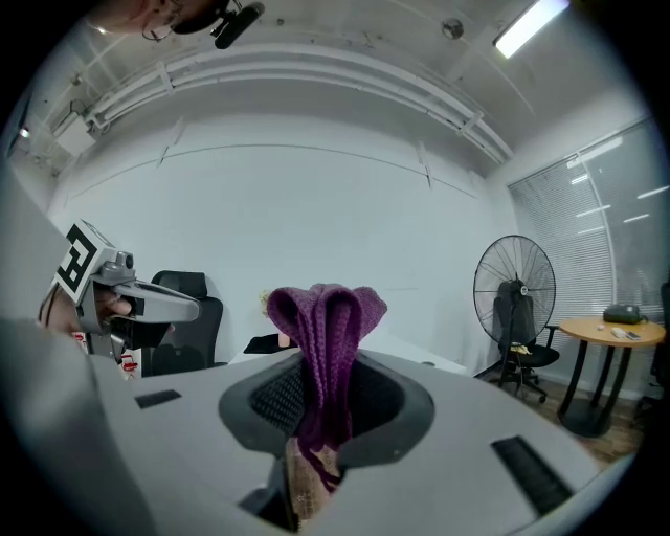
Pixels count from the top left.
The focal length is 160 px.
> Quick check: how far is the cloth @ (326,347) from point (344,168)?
134.2 centimeters
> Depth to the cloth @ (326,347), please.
8.1 centimeters
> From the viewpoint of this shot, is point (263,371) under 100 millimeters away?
yes
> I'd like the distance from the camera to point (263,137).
99.4 centimeters
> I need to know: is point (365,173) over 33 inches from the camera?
yes
